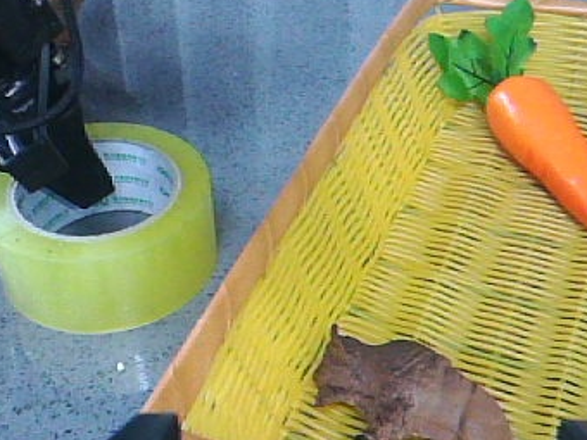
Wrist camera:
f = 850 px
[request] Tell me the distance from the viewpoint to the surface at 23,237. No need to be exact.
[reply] Around 401 millimetres
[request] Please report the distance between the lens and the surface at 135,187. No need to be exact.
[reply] Around 475 millimetres
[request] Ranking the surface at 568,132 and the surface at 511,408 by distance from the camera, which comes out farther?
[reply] The surface at 568,132
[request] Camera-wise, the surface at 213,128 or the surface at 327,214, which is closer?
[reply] The surface at 327,214
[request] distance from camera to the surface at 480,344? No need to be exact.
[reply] Around 396 millimetres
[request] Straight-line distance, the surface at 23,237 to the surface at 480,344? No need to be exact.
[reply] Around 217 millimetres
